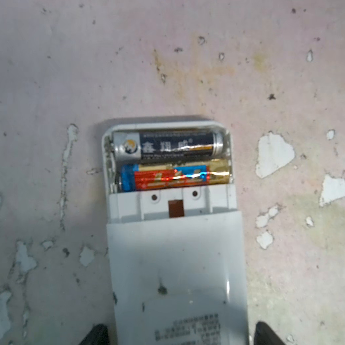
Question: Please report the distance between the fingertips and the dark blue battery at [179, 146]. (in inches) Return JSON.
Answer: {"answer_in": 2.8}

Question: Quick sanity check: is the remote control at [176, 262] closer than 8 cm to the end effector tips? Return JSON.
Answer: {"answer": true}

